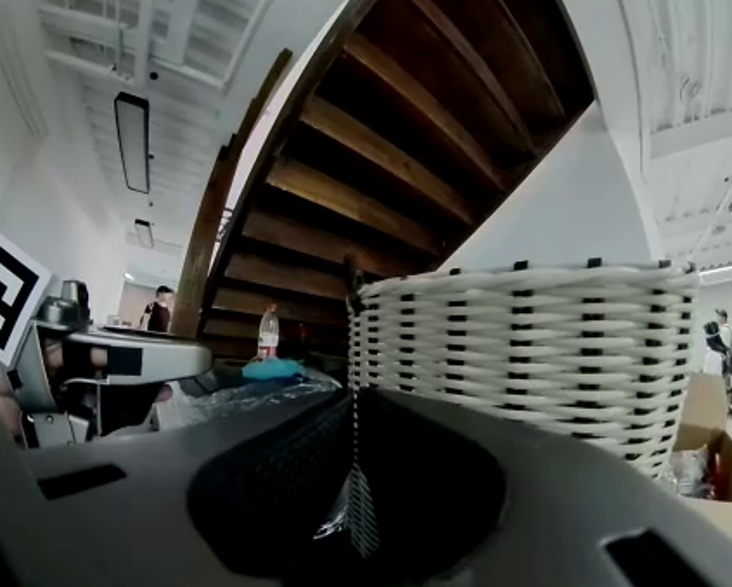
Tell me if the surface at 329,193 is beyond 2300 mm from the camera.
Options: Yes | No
No
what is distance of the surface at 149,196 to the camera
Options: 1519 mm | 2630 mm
2630 mm
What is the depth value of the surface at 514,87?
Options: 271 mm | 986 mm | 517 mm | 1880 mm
986 mm
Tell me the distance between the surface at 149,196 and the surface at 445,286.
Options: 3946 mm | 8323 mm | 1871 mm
3946 mm
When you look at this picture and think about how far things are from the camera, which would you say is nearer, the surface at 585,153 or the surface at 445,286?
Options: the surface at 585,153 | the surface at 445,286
the surface at 445,286
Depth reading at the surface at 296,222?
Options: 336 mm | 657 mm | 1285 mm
1285 mm
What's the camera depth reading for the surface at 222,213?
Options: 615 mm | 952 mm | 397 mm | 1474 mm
1474 mm
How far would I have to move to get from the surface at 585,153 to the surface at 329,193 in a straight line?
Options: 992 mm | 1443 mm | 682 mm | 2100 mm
1443 mm
